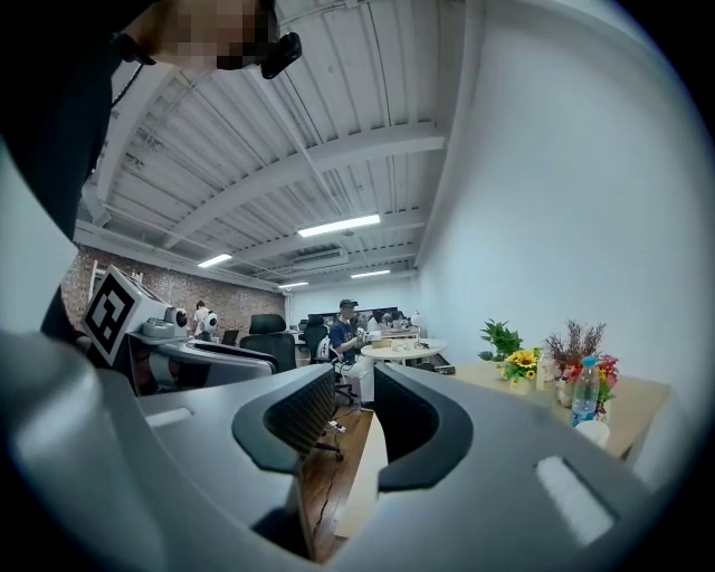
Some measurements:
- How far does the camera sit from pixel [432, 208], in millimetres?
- 2507 millimetres
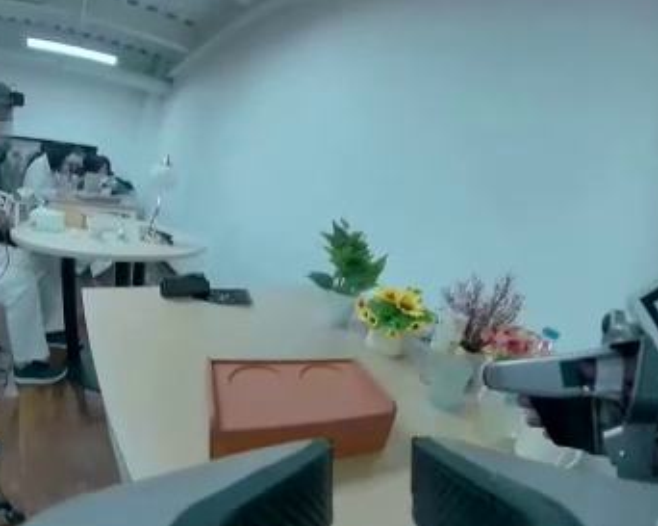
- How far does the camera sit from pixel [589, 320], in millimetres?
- 762 millimetres
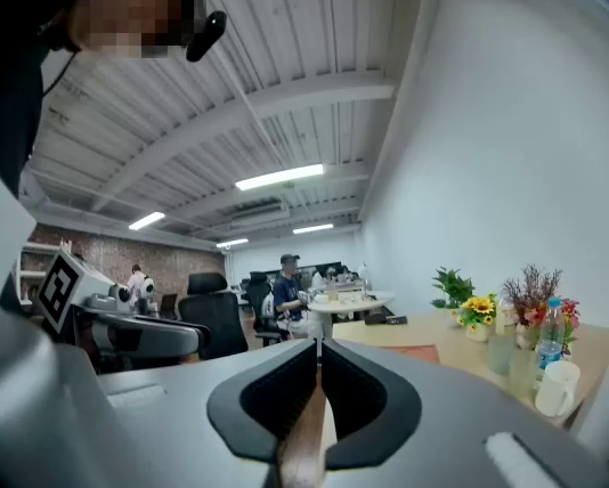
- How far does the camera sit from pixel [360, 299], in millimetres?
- 1752 millimetres
